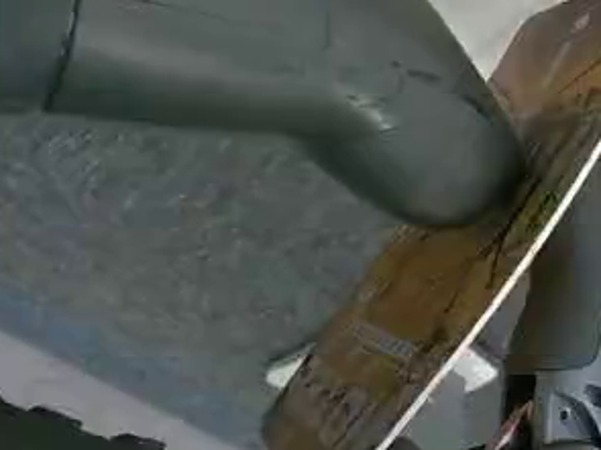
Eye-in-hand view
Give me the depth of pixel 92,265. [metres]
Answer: 1.403 m or so.
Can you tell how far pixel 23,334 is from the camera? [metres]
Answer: About 1.521 m from the camera.
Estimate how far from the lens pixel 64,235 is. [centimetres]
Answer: About 135.6 cm.
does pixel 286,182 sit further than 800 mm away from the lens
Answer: Yes.
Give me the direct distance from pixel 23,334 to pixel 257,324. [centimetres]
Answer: That's roughly 36.5 cm.
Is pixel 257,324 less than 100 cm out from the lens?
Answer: No.
